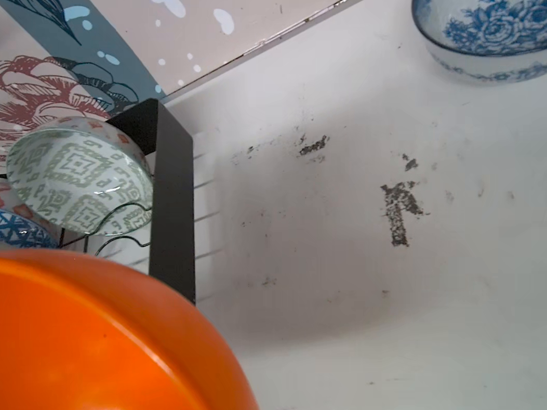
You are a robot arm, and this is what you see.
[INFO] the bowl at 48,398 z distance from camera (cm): 11.3
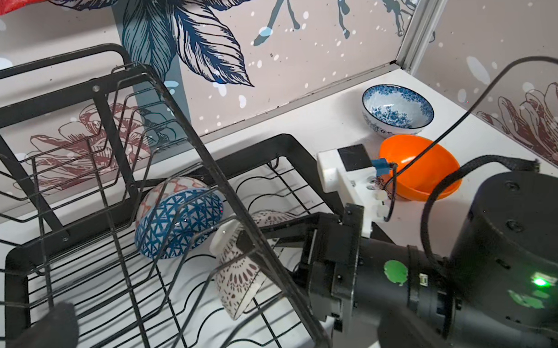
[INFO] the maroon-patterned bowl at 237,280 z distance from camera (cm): 28.9
